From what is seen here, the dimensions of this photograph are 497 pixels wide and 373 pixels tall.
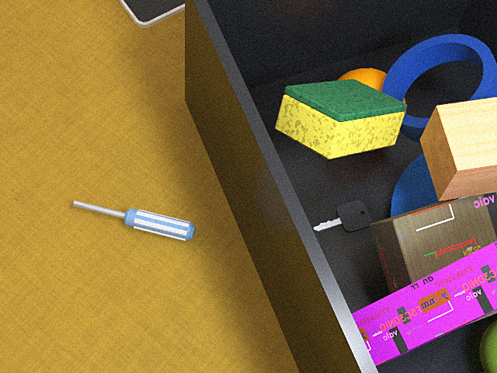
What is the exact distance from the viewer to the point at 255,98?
77.8cm

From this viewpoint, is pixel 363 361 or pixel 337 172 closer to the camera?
pixel 363 361

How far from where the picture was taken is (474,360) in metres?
0.681

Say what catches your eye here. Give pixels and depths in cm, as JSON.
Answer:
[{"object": "screwdriver", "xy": [147, 221], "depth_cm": 70.1}, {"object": "sponge", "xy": [339, 117], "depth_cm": 58.9}]

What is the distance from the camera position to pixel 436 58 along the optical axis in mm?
697

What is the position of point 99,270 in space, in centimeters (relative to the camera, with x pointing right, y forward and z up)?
(-12.7, 69.6, -7.1)

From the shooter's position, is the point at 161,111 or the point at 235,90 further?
the point at 161,111

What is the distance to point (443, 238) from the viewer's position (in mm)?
623

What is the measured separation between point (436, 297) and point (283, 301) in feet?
0.494

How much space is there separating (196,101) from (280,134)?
89mm

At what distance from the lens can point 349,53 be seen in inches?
31.36

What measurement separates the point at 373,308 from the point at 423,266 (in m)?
0.091

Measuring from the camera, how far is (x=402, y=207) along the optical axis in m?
0.720

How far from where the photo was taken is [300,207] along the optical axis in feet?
1.792

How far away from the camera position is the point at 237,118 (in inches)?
23.62

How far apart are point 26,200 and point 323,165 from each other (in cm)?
26.8

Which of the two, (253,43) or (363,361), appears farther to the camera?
(253,43)

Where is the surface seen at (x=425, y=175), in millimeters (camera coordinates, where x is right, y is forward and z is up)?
(160, 739, 10)
